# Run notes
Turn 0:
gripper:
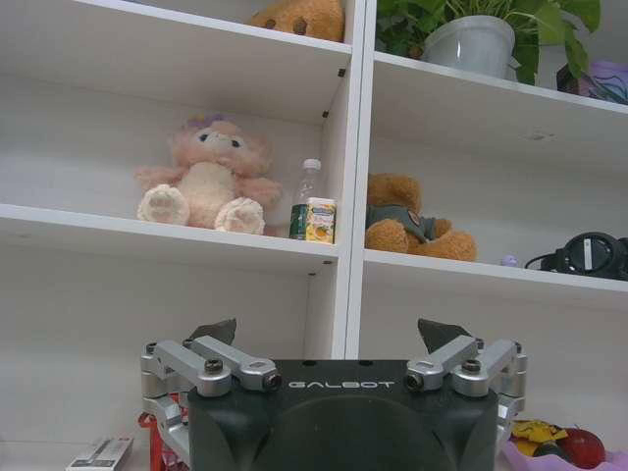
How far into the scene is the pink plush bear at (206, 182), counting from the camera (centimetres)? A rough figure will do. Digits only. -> 65
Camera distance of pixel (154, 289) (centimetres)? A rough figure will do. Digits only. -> 73
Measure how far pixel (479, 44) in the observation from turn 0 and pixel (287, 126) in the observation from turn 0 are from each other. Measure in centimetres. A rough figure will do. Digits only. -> 41
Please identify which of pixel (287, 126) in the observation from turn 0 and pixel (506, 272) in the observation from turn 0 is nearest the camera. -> pixel (506, 272) in the observation from turn 0
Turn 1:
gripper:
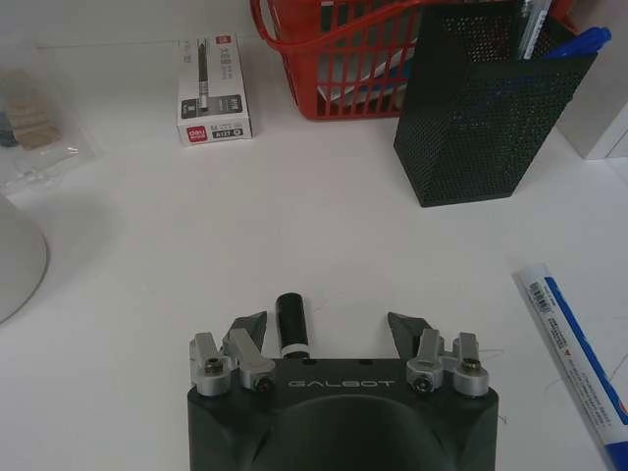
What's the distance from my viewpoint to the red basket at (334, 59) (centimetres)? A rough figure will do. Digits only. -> 29
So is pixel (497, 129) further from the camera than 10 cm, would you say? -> yes
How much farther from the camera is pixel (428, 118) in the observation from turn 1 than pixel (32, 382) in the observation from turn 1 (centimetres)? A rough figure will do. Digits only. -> 5
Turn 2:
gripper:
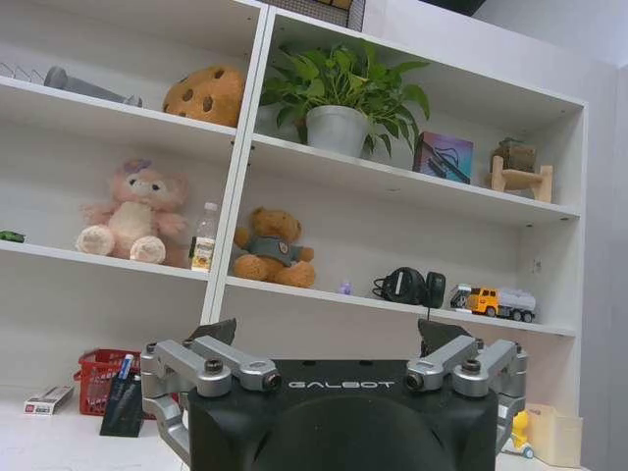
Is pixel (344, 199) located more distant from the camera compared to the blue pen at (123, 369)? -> yes
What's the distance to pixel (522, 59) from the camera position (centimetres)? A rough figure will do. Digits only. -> 146
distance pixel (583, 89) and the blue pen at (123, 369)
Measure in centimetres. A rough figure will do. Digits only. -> 185
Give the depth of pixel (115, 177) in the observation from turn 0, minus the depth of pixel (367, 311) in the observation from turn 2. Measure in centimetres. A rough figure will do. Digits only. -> -41
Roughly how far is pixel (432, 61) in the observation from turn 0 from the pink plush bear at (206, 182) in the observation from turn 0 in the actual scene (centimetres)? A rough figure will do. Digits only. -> 51
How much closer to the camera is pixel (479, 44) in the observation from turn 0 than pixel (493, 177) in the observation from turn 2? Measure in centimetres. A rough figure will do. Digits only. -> 44
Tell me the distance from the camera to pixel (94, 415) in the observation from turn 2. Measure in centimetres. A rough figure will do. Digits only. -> 84
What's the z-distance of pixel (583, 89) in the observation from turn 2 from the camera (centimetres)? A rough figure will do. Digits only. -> 150
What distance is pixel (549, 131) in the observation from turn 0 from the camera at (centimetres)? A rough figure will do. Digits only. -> 80
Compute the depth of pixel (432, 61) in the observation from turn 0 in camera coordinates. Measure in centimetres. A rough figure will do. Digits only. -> 76
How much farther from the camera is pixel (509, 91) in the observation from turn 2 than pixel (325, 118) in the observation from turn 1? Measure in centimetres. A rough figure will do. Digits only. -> 82
